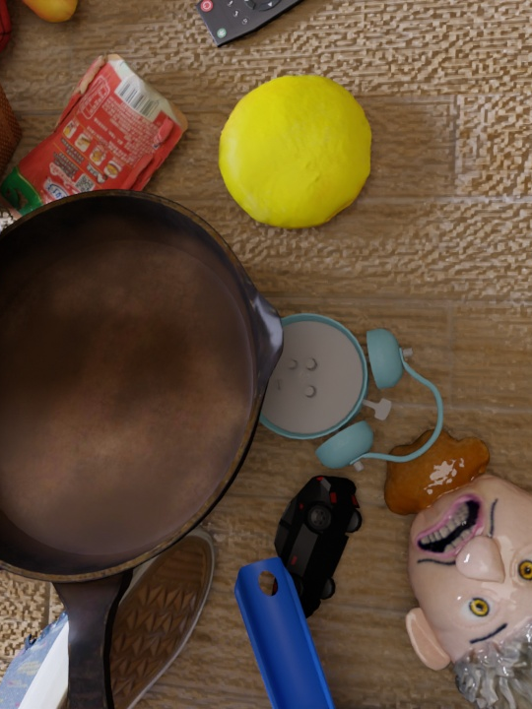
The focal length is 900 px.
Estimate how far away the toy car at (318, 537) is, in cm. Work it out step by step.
Opposite edges: (354, 482), (303, 609)
True size ≈ 8.2 cm
Apparent size = √((354 - 303)² + (609 - 482)²) = 137 px
Distance from the camera = focal length · true size / apparent size = 900 · 8.2 / 137 = 53.9 cm
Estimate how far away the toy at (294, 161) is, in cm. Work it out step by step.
Opposite edges: (218, 151), (371, 151)
True size ≈ 9.3 cm
Apparent size = 371 - 218 = 153 px
Distance from the camera = focal length · true size / apparent size = 900 · 9.3 / 153 = 54.7 cm
